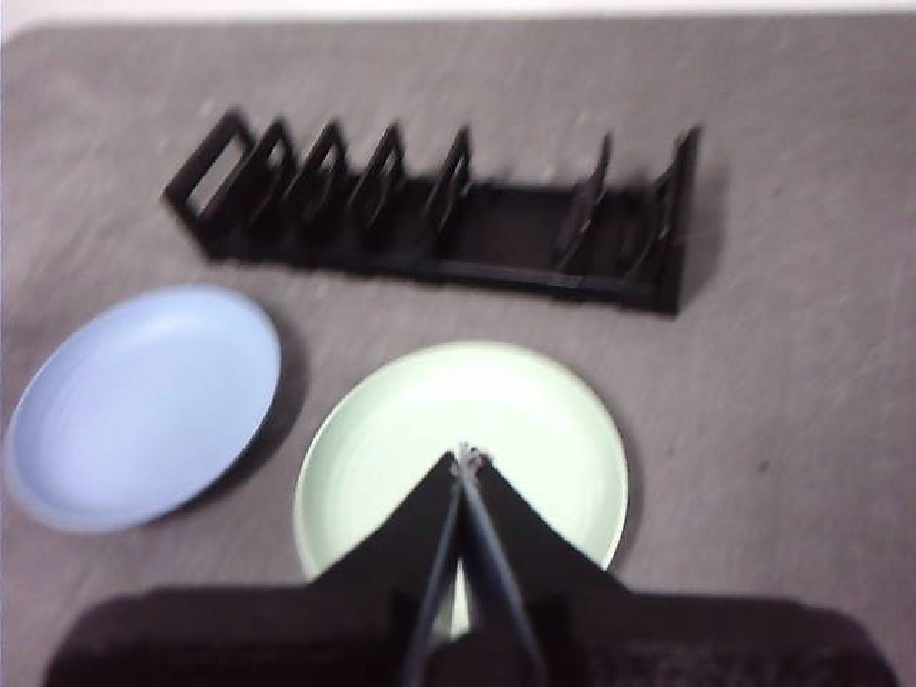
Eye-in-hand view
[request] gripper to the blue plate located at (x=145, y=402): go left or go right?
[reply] left
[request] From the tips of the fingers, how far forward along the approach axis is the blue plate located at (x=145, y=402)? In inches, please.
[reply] 12.6 inches
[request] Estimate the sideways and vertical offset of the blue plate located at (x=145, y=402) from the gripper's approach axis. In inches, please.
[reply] left: 9.5 inches, down: 5.7 inches
